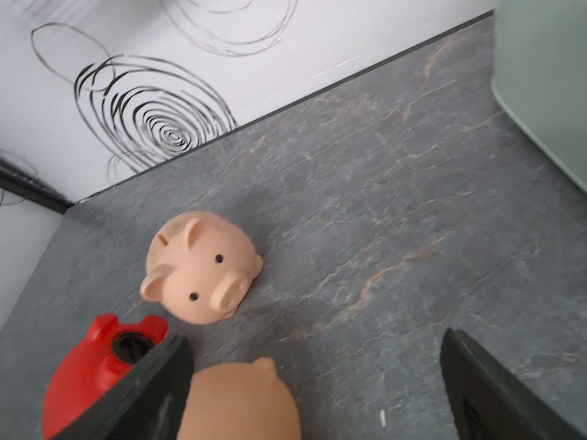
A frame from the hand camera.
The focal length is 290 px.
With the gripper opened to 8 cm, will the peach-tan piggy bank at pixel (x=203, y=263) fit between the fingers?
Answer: no
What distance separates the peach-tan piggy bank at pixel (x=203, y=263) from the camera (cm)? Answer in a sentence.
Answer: The depth at the peach-tan piggy bank at pixel (x=203, y=263) is 26.1 cm.
